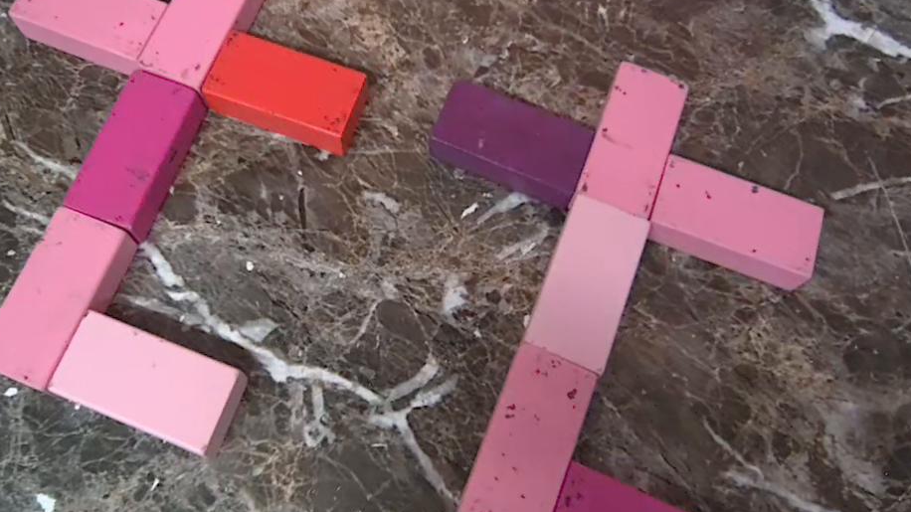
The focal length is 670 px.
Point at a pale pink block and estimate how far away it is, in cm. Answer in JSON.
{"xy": [79, 261], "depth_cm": 24.7}
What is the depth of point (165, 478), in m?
0.238
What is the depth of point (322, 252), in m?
0.265
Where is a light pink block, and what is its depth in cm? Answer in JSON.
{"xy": [728, 221], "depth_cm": 25.4}
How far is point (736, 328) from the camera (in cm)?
25.7
